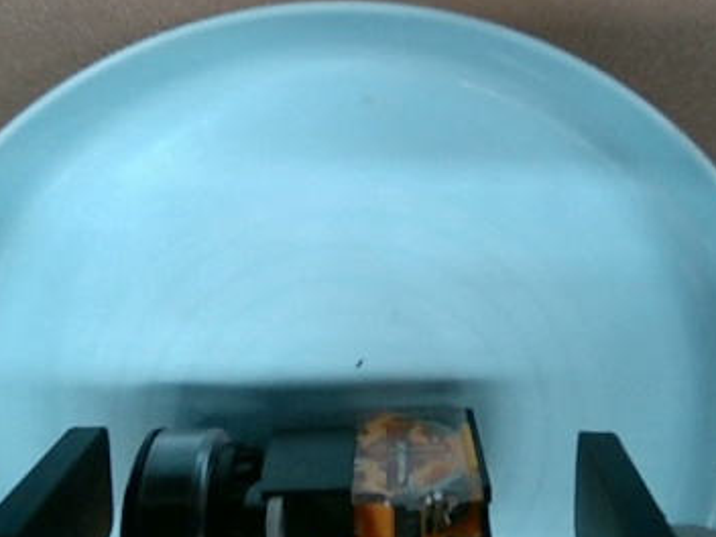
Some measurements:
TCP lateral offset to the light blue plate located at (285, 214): left: 1 centimeter
